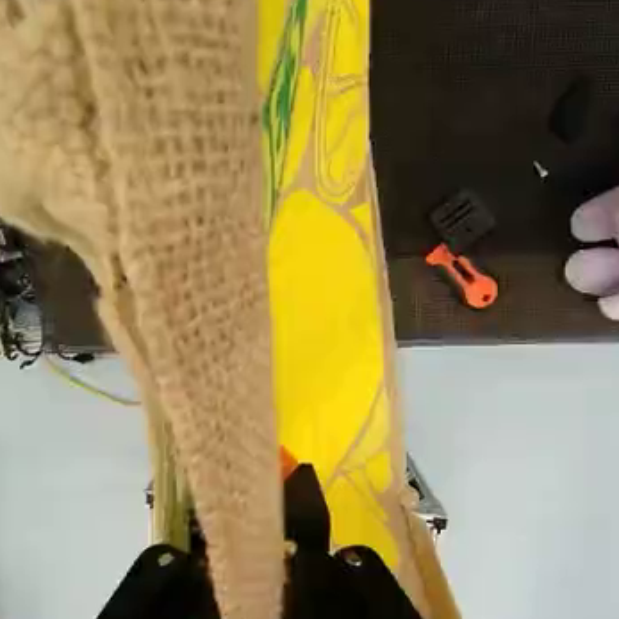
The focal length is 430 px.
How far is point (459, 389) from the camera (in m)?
1.210
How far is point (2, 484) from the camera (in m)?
1.419
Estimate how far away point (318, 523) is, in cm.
14.3
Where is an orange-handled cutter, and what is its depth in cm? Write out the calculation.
Position in the image: (461, 277)
Opposite edges: (434, 247), (491, 303)
Span in the image = √((491 − 434)² + (303 − 247)²) = 80 px
Real span ≈ 10.3 cm
Distance = focal length × real span / span in the image = 430 × 10.3 / 80 = 55.4 cm
